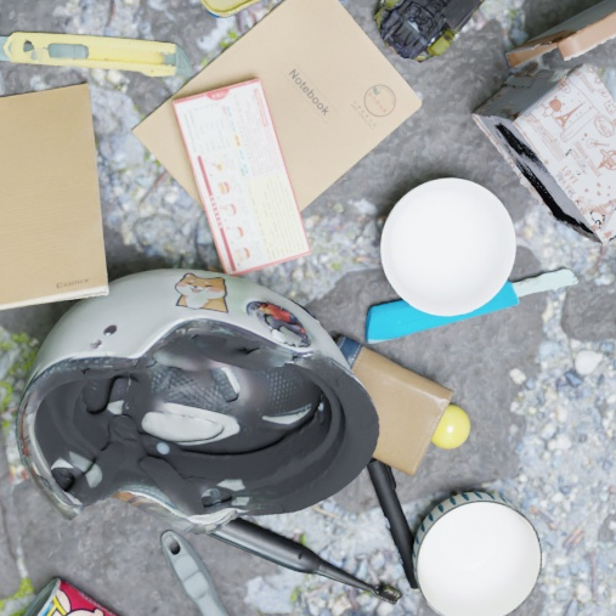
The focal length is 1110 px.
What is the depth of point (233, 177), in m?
0.934
